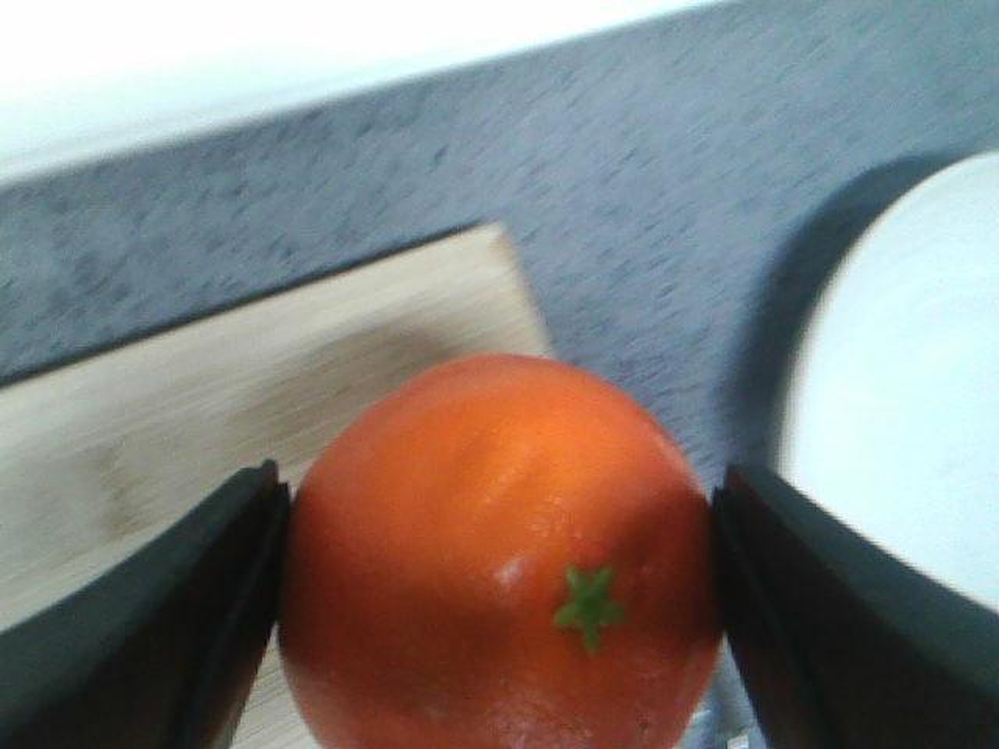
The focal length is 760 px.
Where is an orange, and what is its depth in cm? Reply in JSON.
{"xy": [497, 578], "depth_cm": 9.1}
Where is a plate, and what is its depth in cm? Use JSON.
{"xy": [890, 429], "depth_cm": 23.8}
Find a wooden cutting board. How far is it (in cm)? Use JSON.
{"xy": [119, 437], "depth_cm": 15.4}
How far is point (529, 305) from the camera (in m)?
0.187
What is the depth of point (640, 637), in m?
0.095
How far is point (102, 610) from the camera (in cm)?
7.4
